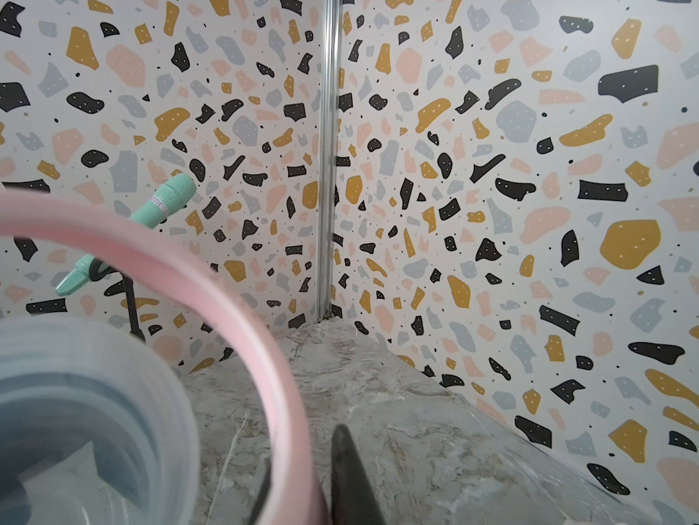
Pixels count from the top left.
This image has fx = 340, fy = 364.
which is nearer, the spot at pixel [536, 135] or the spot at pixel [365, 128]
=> The spot at pixel [536, 135]
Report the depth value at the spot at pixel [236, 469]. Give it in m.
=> 0.485 m
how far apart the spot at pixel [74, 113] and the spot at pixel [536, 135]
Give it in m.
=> 0.720 m
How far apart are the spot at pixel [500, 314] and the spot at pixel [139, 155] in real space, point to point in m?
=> 0.692 m
